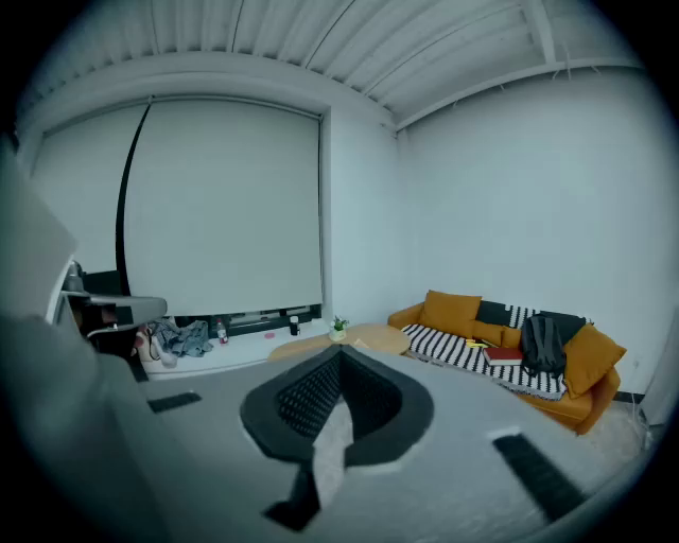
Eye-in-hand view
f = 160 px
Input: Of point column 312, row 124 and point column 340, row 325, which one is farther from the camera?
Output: Point column 312, row 124 is further away.
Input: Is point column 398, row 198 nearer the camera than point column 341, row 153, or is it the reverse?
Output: Point column 341, row 153 is in front.
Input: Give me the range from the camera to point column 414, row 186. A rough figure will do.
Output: Somewhere near 1.7 meters.
